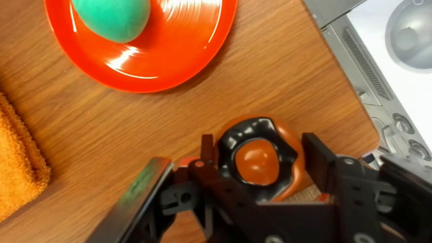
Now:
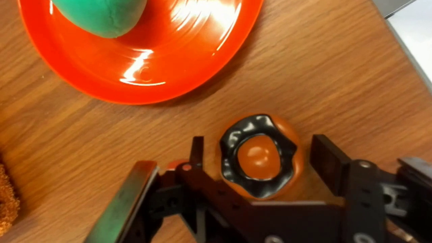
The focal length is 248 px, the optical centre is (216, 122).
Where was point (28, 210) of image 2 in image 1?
[58, 175]
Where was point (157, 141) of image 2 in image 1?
[158, 119]
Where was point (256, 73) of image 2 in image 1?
[230, 68]
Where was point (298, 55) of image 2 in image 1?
[260, 55]
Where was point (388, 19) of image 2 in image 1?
[346, 15]
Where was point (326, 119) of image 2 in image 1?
[279, 101]
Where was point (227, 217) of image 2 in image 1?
on the gripper
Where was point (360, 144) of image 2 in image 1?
[303, 118]
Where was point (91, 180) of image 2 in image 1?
[108, 150]
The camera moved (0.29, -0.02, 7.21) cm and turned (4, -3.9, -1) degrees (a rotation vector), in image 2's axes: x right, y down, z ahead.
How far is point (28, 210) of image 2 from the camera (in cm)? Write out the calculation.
Same point in image 1: (58, 175)
Lens distortion: small
Corrected for the turn = (58, 175) rotated by (-4, 3.9, 1) degrees = (77, 188)
Shift in x = 77 − 28 = 49 px
Pixels from centre = 77 − 216 = -139 px
Depth = (focal length × move right − pixels from centre × move ahead) ÷ shift = (248 × 0.29 − (-139) × 7.21) ÷ 49 = (71.92 − (-1002.19)) ÷ 49 = 1074.11 ÷ 49 = 21.9 cm
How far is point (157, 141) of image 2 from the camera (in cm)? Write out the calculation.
Same point in image 1: (158, 119)
Lens distortion: small
Corrected for the turn = (158, 119) rotated by (-4, 3.9, 1) degrees = (175, 135)
Shift in x = 175 − 157 = 18 px
Pixels from centre = 175 − 216 = -41 px
Depth = (focal length × move right − pixels from centre × move ahead) ÷ shift = (248 × 0.29 − (-41) × 7.21) ÷ 18 = (71.92 − (-295.61)) ÷ 18 = 367.53 ÷ 18 = 20.4 cm
